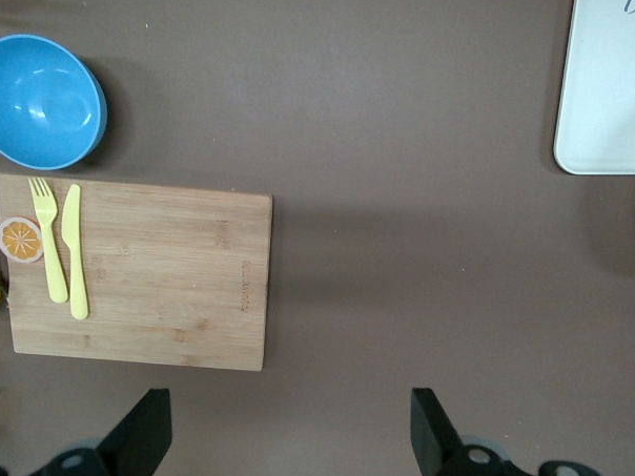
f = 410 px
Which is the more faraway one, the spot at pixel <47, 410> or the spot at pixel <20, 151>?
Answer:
That would be the spot at pixel <47, 410>.
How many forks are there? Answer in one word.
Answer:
One
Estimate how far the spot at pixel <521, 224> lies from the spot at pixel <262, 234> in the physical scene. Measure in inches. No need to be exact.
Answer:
That's roughly 13 inches.
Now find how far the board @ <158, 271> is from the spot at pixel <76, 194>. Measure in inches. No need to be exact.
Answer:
5 inches
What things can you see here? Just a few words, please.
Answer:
Bowl, cutting board, fork, knife, orange slice, white tray
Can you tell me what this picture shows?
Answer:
A grey surface seen from above holds a blue bowl, a wooden board with a yellow fork, a yellow knife and an orange slice, and part of a white tray, with black gripper parts at the bottom edge.
